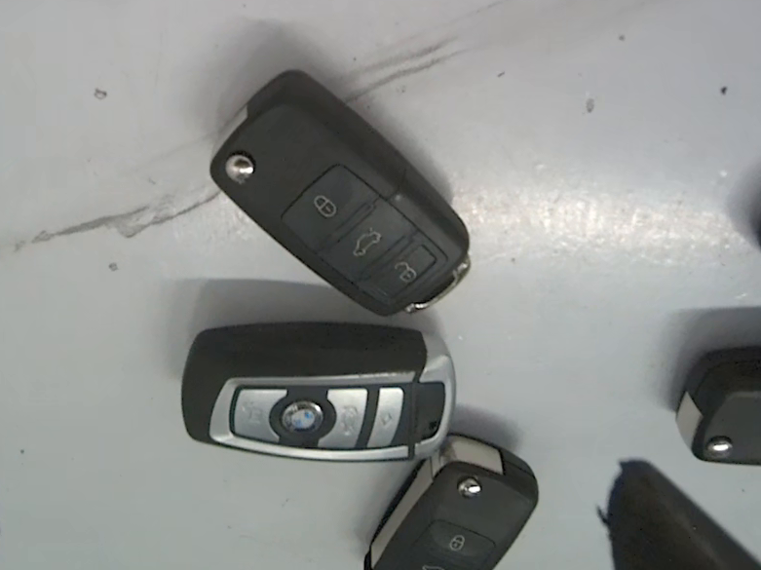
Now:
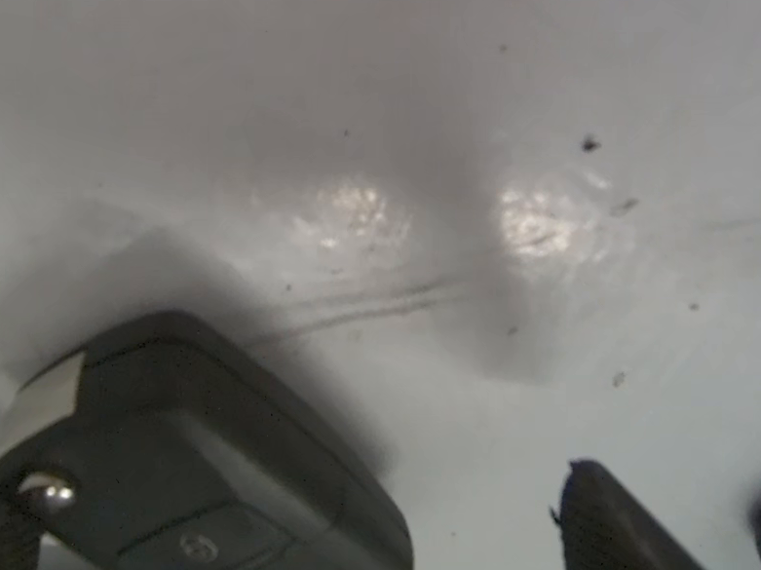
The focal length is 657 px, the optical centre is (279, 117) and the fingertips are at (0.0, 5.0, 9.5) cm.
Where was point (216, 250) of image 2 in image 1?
[312, 39]
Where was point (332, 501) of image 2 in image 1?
[396, 176]
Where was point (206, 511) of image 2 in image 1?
[323, 174]
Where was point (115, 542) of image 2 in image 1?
[279, 206]
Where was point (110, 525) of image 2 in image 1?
[274, 192]
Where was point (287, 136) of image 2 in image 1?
out of view
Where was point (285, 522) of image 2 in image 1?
[369, 182]
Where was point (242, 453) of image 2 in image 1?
[334, 135]
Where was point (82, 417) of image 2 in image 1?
[249, 120]
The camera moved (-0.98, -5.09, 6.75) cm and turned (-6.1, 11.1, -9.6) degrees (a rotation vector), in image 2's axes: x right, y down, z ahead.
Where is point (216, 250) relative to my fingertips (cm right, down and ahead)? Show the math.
In image 1: (312, 39)
Lens distortion: small
Without the rotation = (312, 39) rotated by (6.1, -11.1, 9.6) degrees = (203, -38)
Shift in y = -38 − 250 = -288 px
Pixels from centre = -38 − 117 = -155 px
Depth = (focal length × move down − pixels from centre × move ahead) ÷ shift = (657 × (-5.09) − (-155) × 6.75) ÷ (-288) = (-3344.13 − (-1046.25)) ÷ (-288) = -2297.88 ÷ (-288) = 8.0 cm
Right of the camera = (x − centre x) × depth ÷ focal length = (216 − 279) × 8.0 ÷ 657 = -0.8 cm
Down from the camera = (y − centre y) × depth ÷ focal length = (250 − 117) × 8.0 ÷ 657 = 1.6 cm
From the fingertips = (right, down, depth) − fingertips = (-0.8, 1.6, 8.0) − (0.0, 5.0, 9.5) = (-0.8, -3.4, -1.5) cm
Would closing now pinch that exact spot? no
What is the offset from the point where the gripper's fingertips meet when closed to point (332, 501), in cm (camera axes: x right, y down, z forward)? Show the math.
In image 1: (396, 176)
Lens distortion: small
Without the rotation = (396, 176) rotated by (6.1, -11.1, 9.6) degrees = (262, 113)
Shift in y = 113 − 501 = -388 px
Pixels from centre = 113 − 117 = -4 px
Depth = (focal length × move down − pixels from centre × move ahead) ÷ shift = (657 × (-5.09) − (-4) × 6.75) ÷ (-388) = (-3344.13 − (-27)) ÷ (-388) = -3317.13 ÷ (-388) = 8.5 cm
Right of the camera ≈ 0.7 cm
Down from the camera ≈ 4.7 cm
From the fingertips = (right, down, depth) − fingertips = (0.7, 4.7, 8.5) − (0.0, 5.0, 9.5) = (0.7, -0.3, -1.0) cm
Would closing now pinch that exact spot? yes
